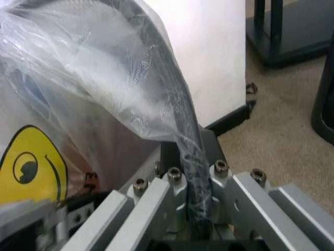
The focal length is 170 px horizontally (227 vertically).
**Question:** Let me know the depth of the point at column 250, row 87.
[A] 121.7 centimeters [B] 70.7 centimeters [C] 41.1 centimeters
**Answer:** [B] 70.7 centimeters

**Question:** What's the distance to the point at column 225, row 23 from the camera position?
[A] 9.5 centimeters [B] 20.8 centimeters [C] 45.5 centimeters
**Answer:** [C] 45.5 centimeters

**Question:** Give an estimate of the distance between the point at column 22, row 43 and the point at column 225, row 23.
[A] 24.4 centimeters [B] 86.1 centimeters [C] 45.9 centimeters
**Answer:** [C] 45.9 centimeters

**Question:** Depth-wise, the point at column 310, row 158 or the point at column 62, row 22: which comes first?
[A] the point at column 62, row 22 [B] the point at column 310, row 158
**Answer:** [A] the point at column 62, row 22

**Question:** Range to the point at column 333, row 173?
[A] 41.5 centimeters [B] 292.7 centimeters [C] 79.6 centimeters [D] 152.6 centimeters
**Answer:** [A] 41.5 centimeters

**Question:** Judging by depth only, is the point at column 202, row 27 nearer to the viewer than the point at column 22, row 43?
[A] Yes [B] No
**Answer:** [B] No

